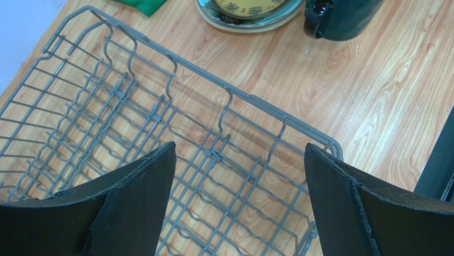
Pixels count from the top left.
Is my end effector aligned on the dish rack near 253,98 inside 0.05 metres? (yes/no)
no
